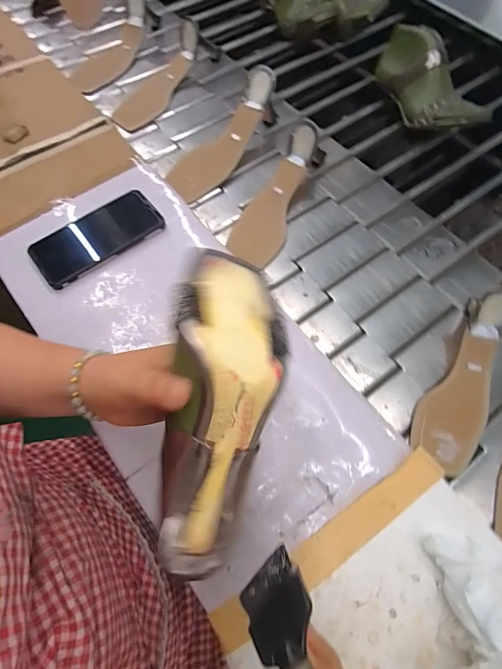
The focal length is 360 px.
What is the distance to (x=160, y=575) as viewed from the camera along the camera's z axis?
0.354 m

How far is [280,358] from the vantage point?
0.253m

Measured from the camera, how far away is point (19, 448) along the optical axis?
275 mm

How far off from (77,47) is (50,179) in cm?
40.7

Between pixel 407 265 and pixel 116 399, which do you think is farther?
pixel 407 265

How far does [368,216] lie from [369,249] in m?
0.061

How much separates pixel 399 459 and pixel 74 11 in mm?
1130

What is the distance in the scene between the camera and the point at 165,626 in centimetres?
33.4

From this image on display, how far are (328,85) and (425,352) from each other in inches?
22.48

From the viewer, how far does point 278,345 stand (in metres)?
0.256

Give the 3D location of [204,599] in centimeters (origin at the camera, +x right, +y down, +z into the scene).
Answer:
(-4.0, 23.9, 31.3)

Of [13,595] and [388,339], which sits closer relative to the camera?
[13,595]

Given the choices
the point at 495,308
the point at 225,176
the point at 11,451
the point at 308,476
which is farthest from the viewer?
the point at 225,176

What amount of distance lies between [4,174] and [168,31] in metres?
0.497

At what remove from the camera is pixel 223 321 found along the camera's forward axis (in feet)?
0.805

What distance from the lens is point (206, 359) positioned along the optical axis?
0.238 m

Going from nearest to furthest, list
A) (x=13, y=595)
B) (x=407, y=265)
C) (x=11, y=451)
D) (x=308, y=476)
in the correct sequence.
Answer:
(x=13, y=595) → (x=11, y=451) → (x=308, y=476) → (x=407, y=265)

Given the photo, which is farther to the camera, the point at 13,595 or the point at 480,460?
the point at 480,460

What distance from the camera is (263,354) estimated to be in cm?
24.6

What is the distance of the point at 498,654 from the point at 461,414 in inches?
8.99

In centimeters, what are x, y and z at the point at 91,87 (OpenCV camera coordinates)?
(-28.4, -44.2, 69.3)

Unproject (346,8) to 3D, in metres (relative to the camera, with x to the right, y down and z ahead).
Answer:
(0.187, -0.618, 0.723)

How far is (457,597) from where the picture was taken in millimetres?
273
